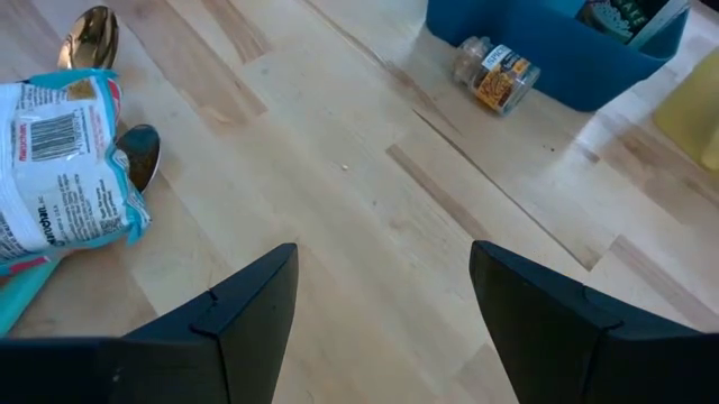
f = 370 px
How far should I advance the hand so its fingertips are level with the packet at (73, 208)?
2.9 in.
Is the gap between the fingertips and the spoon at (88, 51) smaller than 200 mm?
Nope.
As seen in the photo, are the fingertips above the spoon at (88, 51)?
Nope.
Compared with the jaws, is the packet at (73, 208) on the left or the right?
Left.
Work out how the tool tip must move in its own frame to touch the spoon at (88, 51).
Left by 7.9 in, up by 2.5 in, forward by 7.1 in.
